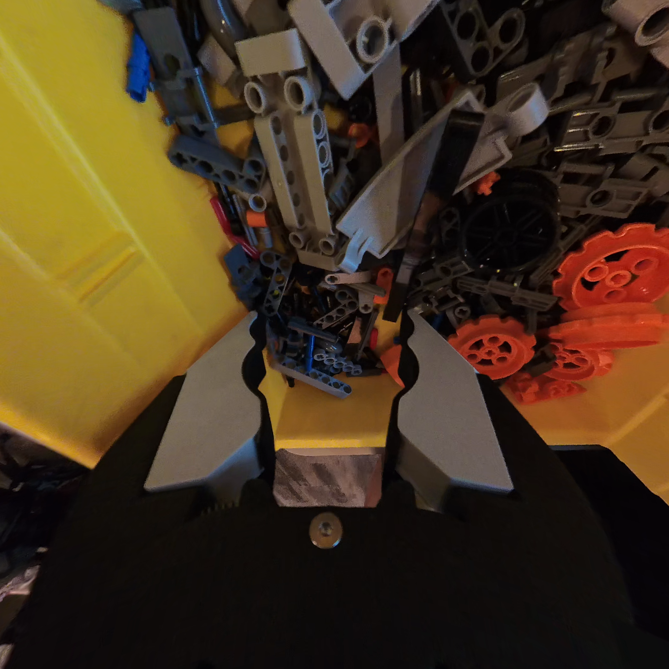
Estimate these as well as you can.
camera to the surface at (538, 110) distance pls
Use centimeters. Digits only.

7.3

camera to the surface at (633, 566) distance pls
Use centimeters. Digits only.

22.4

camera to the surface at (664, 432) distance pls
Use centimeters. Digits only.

12.5

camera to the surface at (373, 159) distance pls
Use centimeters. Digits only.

9.9

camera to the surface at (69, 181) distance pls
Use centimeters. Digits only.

6.9

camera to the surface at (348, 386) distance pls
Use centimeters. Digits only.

18.3

